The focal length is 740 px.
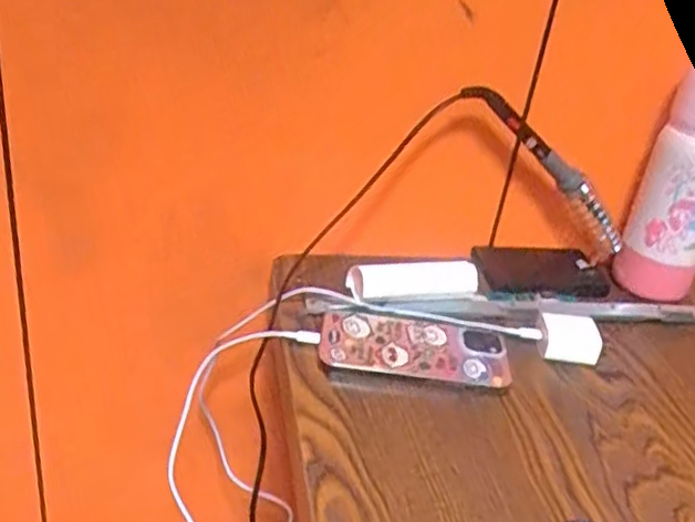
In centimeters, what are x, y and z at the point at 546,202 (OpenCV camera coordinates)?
(17.6, -5.1, 65.4)

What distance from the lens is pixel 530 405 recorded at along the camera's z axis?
1.702ft

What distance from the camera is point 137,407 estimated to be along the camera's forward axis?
904 millimetres

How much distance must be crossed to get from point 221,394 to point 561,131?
1.347 feet

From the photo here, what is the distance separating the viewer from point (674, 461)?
49.4 cm

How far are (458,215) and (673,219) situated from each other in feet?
0.574

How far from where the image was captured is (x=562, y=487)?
466 mm

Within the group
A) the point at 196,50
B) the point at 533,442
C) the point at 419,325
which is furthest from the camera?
the point at 419,325

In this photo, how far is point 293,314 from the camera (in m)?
0.580

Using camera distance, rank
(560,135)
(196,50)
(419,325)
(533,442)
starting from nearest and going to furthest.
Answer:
1. (196,50)
2. (533,442)
3. (419,325)
4. (560,135)

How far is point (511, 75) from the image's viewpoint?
0.579 meters

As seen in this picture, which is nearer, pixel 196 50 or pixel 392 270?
pixel 196 50

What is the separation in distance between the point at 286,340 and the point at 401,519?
0.169 m

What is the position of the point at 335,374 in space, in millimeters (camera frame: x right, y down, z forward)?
(-8, 80, 522)

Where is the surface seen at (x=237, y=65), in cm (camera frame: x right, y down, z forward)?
(-6.3, -11.2, 42.4)

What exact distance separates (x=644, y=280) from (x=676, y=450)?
192 mm

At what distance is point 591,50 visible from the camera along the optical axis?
57.6 cm

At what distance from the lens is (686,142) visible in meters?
0.579

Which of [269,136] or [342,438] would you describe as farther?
[269,136]

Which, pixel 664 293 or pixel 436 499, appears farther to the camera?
pixel 664 293

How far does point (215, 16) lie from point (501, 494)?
32.2cm

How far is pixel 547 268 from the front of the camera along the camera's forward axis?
70.0cm

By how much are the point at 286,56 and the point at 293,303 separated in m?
0.198
